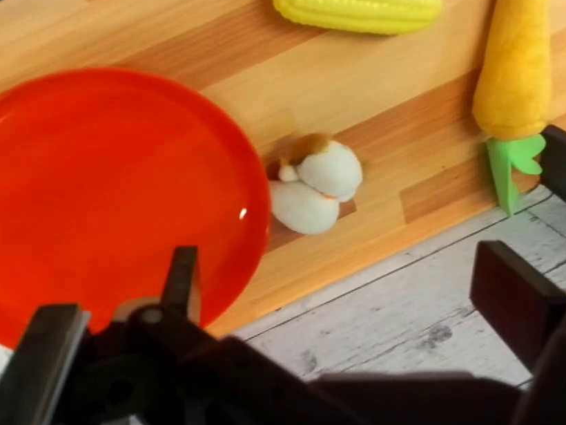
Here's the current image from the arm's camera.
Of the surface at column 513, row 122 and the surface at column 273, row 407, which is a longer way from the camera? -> the surface at column 513, row 122
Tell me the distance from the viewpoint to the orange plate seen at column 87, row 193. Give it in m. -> 0.273 meters
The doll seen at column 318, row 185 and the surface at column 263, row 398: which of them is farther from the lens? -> the doll seen at column 318, row 185
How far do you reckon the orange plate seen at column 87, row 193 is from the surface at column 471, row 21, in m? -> 0.238 meters
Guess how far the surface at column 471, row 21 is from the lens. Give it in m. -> 0.295 meters
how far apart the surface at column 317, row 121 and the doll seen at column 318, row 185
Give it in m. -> 0.042 meters
